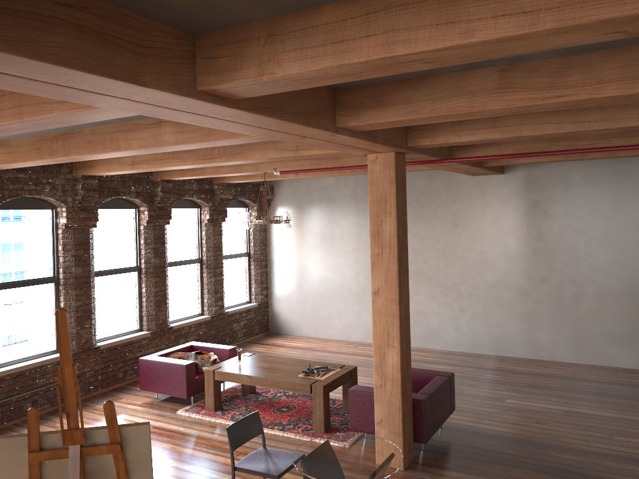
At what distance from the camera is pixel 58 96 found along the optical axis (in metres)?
2.57

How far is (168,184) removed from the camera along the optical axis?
29.4 feet

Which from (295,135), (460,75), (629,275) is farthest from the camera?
(629,275)

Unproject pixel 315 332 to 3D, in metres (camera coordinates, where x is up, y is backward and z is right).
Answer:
(-2.39, -11.19, -0.08)

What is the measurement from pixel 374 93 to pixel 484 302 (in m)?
6.65

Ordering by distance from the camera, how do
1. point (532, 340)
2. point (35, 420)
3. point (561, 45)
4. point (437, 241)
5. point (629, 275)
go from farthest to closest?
point (437, 241) → point (532, 340) → point (629, 275) → point (35, 420) → point (561, 45)

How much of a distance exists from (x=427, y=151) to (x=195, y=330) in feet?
19.2

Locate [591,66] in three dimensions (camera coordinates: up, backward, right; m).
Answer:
(0.84, -3.16, 1.56)

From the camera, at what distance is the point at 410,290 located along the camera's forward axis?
33.4ft

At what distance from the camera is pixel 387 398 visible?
212 inches

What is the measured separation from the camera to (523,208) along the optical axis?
9189 millimetres

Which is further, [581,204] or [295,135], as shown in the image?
[581,204]

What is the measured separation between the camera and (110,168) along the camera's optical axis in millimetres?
7273

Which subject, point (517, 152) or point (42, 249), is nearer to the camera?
point (517, 152)

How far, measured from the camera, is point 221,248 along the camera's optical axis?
10.4m

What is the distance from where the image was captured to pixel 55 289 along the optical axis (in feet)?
24.9

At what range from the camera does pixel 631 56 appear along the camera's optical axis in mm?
3066

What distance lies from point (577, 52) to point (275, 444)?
4.89 m

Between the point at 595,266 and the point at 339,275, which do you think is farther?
the point at 339,275

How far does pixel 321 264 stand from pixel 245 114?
8.12 metres

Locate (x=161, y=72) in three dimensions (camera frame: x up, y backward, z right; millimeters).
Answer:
(640, -2504, -717)

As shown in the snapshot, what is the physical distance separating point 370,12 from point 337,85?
5.19 ft

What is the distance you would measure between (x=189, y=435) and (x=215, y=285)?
13.5ft
